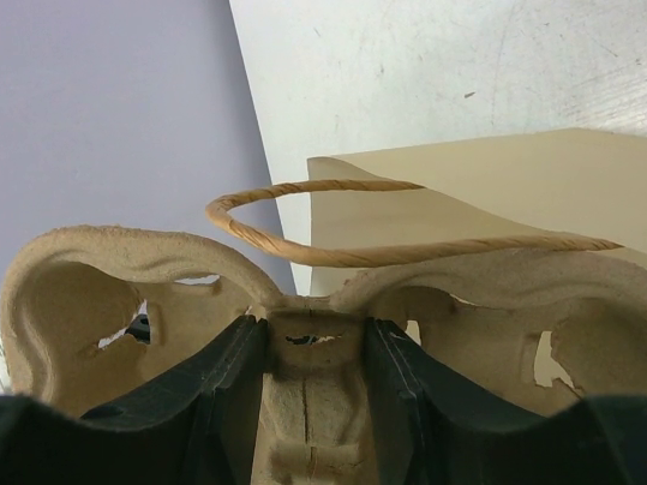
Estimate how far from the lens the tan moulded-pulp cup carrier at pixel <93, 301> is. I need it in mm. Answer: Approximately 176 millimeters.
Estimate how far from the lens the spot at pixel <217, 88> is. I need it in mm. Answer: Approximately 789 millimeters.
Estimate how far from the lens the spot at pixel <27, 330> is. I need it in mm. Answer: Approximately 159 millimeters.
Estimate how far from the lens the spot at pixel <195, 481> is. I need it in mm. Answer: Approximately 66 millimeters.
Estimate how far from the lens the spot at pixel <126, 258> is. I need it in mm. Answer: Approximately 142 millimeters.
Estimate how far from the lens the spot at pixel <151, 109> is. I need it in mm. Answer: Approximately 719 millimeters.
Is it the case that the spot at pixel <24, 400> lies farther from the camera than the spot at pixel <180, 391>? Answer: No.
